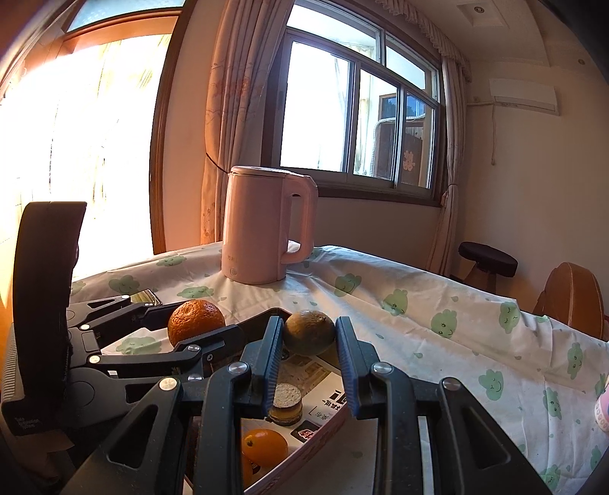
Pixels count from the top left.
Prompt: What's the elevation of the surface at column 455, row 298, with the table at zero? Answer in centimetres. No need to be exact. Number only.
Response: 4

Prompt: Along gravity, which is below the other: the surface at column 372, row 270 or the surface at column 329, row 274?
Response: surface at column 329, row 274

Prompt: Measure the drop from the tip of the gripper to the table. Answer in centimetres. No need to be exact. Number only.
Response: 13

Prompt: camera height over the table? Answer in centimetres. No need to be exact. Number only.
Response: 21

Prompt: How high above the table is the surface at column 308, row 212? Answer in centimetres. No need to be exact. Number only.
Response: 13

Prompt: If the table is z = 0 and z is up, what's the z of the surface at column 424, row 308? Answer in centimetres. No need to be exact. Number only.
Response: 2

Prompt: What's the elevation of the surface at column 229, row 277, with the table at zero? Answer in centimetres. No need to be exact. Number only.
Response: 0

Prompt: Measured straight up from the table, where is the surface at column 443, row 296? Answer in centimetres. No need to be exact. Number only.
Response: 4

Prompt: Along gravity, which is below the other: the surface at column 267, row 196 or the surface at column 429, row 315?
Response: surface at column 429, row 315

